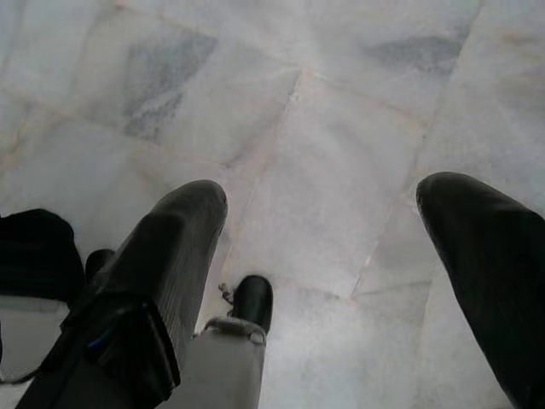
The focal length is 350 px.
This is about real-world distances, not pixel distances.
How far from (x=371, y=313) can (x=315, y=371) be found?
147 millimetres

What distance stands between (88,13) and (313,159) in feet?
1.761

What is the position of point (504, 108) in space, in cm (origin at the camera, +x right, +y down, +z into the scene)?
(46.8, -19.5, 68.4)

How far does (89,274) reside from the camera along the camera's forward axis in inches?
25.34

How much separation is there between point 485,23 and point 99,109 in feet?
2.623

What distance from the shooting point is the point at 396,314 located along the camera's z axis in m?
0.636

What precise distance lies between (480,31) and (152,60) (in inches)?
26.30

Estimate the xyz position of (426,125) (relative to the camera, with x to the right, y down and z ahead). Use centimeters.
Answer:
(30.8, -15.7, 67.9)

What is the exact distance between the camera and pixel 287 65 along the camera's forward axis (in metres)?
0.676

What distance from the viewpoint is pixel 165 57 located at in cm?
67.5

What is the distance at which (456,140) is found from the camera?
67.9 cm

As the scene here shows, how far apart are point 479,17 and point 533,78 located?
0.164 m

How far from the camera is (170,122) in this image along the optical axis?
67.0 cm

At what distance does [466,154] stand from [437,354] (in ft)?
1.280

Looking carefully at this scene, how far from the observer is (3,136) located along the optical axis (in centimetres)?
66.9

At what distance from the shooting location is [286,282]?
634 millimetres

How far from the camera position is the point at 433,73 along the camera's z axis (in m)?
0.685

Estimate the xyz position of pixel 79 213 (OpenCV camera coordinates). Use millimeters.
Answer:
(-378, 17, 668)
